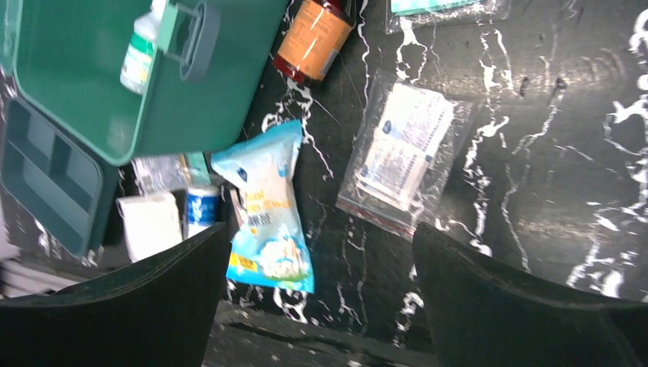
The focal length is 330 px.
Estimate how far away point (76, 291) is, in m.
0.074
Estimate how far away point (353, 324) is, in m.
0.325
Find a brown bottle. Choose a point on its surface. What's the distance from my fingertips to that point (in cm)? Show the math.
Where the fingertips would meet: pixel (320, 229), depth ≈ 14.9 cm
Brown bottle: pixel (322, 24), depth ≈ 24.9 cm
Forward = object depth - fingertip depth = 24.9 - 14.9 = 10.0 cm
Right of the fingertips ≈ 0.1 cm
Down from the fingertips ≈ -14.1 cm
Total distance = √(forward² + right² + down²) = √(10.0² + 0.1² + (-14.1)²) = 17.3 cm
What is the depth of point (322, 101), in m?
0.303
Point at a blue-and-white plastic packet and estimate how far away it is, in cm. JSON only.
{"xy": [255, 164], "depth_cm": 29.8}
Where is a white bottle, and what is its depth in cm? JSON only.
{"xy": [136, 68], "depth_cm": 32.8}
